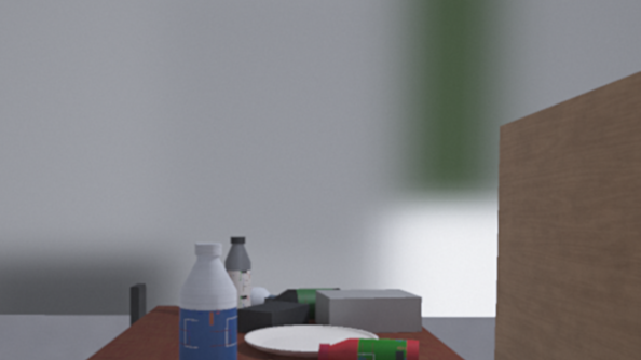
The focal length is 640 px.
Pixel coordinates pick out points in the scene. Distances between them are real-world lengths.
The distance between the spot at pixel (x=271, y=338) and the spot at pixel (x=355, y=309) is 0.167 metres.
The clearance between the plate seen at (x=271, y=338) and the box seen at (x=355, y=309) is 0.012 metres.
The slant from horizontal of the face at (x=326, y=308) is 90°.
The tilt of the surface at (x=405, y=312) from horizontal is 90°.
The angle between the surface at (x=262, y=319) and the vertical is 0°.
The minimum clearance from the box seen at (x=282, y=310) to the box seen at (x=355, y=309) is 0.019 metres.
